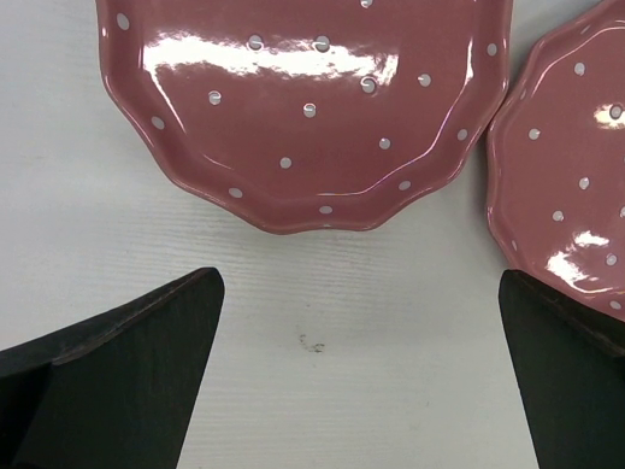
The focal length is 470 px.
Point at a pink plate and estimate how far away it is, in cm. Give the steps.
Position in the image: (308, 77)
Endpoints: (105, 80), (507, 80)
Size in the image = 507 − 105 = 402 px
Physical size ≈ 19.0 cm
Distance = focal length × physical size / size in the image = 470 × 19.0 / 402 = 22.2 cm
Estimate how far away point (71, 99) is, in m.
0.227
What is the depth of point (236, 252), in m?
0.257
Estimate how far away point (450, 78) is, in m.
0.247
